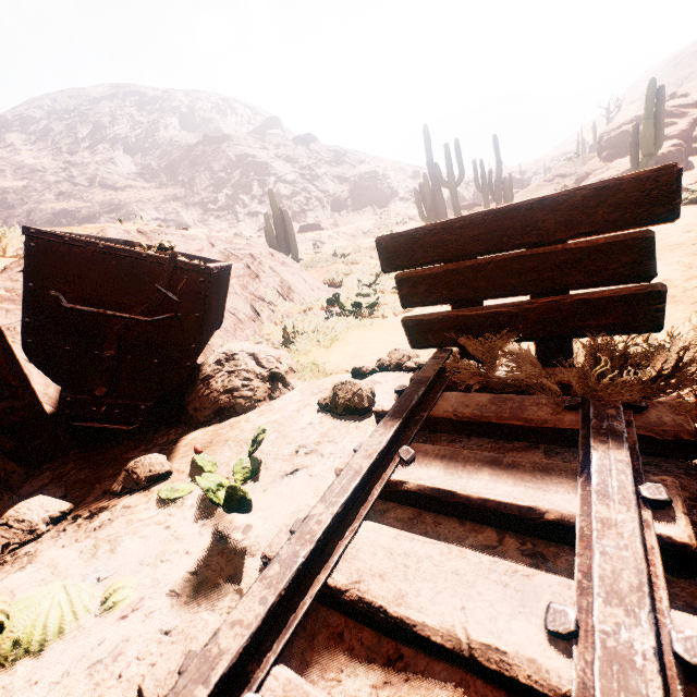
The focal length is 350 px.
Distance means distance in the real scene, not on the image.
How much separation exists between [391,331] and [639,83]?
4172 inches

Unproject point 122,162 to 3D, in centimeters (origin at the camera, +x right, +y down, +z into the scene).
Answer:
(-3949, -3245, 6091)

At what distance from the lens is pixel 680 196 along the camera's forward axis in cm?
119

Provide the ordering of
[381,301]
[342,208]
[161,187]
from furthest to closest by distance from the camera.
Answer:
[161,187] > [342,208] > [381,301]

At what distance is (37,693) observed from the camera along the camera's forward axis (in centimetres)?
90

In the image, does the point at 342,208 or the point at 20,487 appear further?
the point at 342,208

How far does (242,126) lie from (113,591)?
88.9 metres

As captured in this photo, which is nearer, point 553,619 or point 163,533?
point 553,619

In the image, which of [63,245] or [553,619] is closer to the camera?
[553,619]

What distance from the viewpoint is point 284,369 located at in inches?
110

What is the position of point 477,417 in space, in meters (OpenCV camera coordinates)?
(0.54, 0.29, 1.46)

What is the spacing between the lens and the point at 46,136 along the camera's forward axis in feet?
205

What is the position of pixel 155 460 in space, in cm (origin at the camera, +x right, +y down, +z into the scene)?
(-95, 55, 171)

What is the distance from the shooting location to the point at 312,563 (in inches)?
38.4

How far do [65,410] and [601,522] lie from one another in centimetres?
279

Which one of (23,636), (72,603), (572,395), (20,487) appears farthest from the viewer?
(20,487)

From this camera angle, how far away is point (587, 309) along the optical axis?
147 centimetres

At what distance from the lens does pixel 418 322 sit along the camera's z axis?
1.90 m

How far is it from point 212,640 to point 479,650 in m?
0.58

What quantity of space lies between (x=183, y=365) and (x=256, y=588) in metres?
1.80

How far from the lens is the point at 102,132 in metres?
63.3

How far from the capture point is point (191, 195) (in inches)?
1980

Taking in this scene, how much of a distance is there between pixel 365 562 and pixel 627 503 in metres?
0.67
